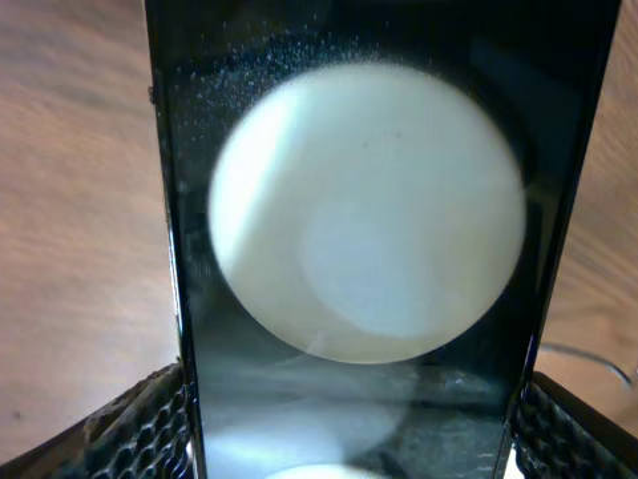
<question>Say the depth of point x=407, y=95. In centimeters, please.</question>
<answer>6.8</answer>
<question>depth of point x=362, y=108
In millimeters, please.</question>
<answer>69</answer>
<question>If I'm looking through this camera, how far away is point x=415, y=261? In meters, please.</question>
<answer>0.078</answer>
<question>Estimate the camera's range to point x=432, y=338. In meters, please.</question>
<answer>0.084</answer>
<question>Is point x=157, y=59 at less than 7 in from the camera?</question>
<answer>Yes.</answer>
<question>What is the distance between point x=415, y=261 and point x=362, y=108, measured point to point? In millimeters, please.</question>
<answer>29</answer>
